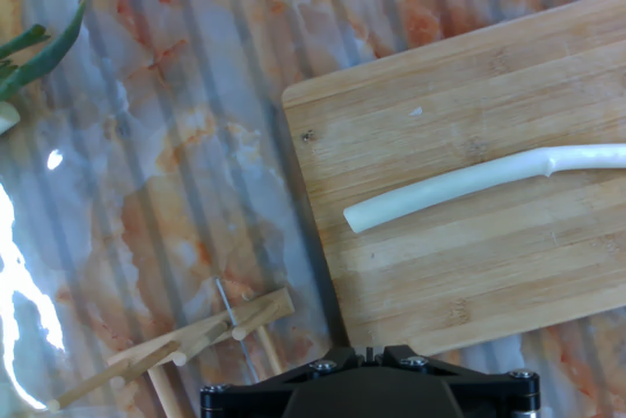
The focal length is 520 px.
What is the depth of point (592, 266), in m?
0.413
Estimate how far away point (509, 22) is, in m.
0.407
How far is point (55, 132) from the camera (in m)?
0.443
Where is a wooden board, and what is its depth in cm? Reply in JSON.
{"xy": [541, 251], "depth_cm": 41.4}
